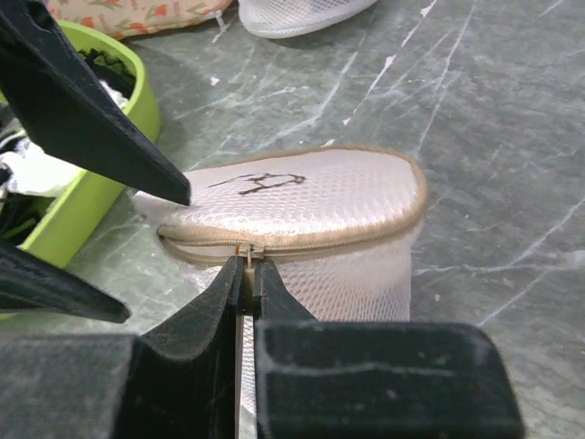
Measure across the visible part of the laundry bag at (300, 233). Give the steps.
True span ≈ 11.3 cm
Edges: (155, 233), (418, 233)
Apparent span = 418 − 155 = 263 px
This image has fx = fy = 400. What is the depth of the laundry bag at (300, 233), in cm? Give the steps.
Depth = focal length × true span ÷ apparent span = 400 × 11.3 ÷ 263 = 17.2 cm
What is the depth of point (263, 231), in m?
0.146
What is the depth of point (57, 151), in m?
0.168
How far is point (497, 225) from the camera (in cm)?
32.9
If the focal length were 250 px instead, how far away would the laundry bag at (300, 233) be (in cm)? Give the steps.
Depth = focal length × true span ÷ apparent span = 250 × 11.3 ÷ 263 = 10.7 cm
